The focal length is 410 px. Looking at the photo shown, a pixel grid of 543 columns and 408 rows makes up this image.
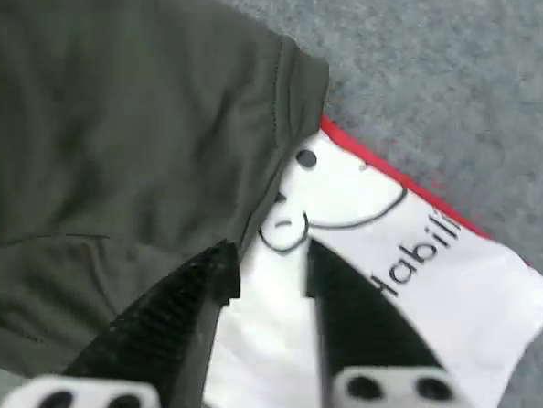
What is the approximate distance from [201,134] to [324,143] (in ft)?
0.215

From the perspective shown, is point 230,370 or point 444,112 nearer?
point 230,370

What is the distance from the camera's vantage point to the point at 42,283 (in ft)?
0.693

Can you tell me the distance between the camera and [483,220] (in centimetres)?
26.4

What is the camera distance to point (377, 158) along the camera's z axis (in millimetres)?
234

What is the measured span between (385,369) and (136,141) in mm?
172

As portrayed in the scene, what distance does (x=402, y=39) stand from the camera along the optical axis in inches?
9.42

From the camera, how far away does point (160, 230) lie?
0.723ft

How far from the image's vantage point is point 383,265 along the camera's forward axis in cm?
21.8

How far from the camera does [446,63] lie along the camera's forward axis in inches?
9.71

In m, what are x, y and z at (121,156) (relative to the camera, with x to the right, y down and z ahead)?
(-0.077, -0.024, 0.212)

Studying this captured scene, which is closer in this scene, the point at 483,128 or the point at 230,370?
the point at 230,370

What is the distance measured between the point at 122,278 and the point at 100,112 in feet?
0.285

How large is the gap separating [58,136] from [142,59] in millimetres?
56

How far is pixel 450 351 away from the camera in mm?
225

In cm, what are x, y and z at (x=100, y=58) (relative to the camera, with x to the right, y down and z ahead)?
(-8.5, -7.3, 20.5)

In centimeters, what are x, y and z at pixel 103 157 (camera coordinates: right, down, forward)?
(-8.6, -2.4, 21.1)

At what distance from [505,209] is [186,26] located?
0.221 metres

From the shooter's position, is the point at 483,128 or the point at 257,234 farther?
the point at 483,128

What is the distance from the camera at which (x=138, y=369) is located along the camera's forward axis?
84 millimetres
